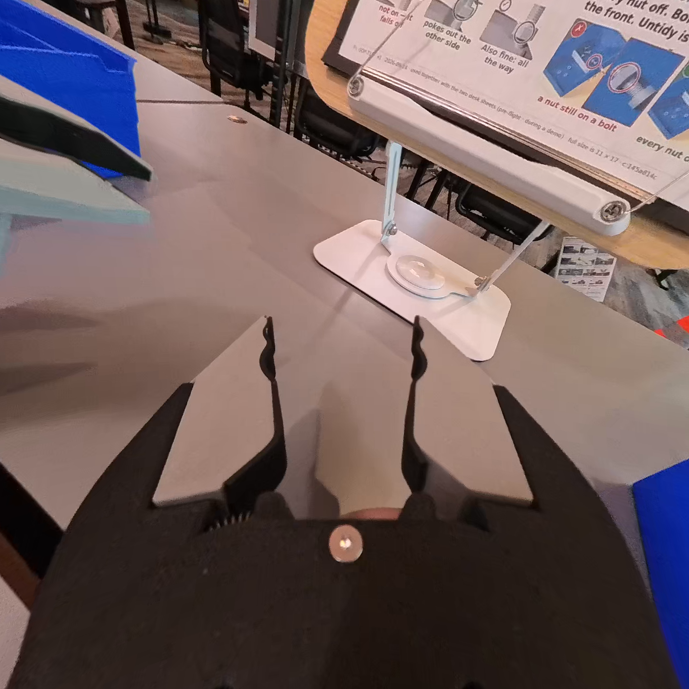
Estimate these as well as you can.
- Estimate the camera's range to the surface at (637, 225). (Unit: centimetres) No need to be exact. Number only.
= 18
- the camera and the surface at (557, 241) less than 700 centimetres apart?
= Yep.
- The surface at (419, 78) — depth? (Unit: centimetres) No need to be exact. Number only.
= 21
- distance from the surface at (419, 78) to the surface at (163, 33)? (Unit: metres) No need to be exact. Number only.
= 6.29
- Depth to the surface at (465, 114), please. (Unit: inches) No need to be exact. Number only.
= 8
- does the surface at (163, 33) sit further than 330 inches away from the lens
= Nope.
